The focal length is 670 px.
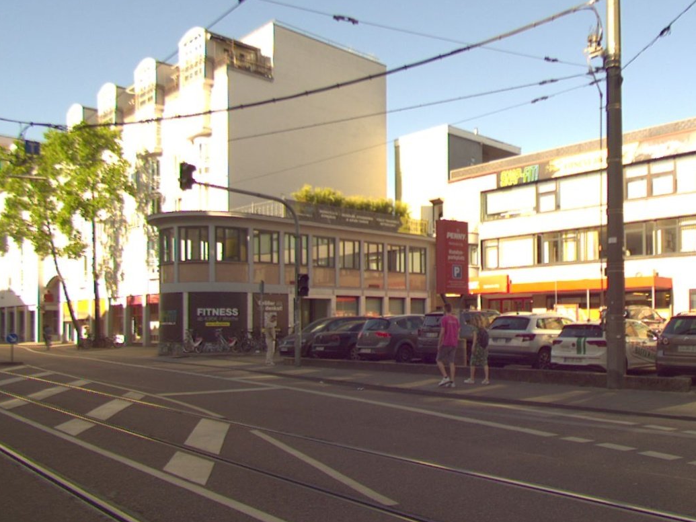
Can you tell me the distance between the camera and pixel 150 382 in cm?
2209

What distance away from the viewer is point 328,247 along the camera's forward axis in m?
37.1

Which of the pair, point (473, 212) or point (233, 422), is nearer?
point (233, 422)

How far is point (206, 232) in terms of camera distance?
3348 cm

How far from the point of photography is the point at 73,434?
420 inches

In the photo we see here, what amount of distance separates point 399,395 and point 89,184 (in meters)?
35.6

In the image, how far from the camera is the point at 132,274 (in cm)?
5045

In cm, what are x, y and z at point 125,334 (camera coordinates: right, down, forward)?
(-1556, 520, 5077)

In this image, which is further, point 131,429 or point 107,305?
point 107,305

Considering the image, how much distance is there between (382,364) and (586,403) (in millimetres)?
9117

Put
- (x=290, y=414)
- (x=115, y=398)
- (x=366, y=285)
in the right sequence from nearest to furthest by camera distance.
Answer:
(x=290, y=414) < (x=115, y=398) < (x=366, y=285)

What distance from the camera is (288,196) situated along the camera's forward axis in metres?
42.8

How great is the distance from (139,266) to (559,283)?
2875 centimetres

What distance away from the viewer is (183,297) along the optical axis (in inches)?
1318

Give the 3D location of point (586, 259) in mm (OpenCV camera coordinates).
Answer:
(13332, -119, 36101)

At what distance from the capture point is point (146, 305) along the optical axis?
4837 cm

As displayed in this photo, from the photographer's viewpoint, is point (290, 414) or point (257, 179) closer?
point (290, 414)

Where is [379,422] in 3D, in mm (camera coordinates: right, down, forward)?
(542, 2662, 11302)

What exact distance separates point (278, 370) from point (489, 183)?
858 inches

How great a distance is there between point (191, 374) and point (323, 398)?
449 inches

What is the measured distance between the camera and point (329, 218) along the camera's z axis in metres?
37.8

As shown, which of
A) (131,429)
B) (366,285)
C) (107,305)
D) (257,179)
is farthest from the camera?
(107,305)

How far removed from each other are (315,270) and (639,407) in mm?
26088
